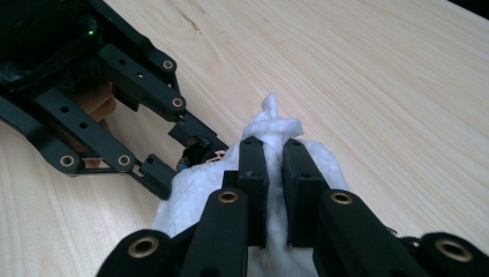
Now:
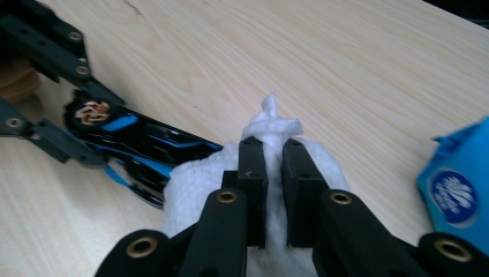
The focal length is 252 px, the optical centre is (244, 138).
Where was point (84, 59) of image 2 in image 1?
moved
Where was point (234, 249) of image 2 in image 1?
on the gripper
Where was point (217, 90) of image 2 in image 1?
hidden
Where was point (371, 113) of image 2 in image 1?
[460, 169]
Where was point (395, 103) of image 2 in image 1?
[487, 158]
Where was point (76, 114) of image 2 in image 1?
moved
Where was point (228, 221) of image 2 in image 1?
on the gripper
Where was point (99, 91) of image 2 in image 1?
moved
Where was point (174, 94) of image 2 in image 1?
[236, 126]
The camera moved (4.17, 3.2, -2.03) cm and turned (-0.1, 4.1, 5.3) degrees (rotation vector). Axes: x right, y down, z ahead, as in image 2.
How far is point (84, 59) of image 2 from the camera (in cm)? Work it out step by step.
In image 1: it moved, so can't triangulate
Depth ≈ 15.5 cm
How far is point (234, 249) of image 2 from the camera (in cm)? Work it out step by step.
In image 1: it moves with the camera, so can't triangulate
Depth ≈ 5.1 cm
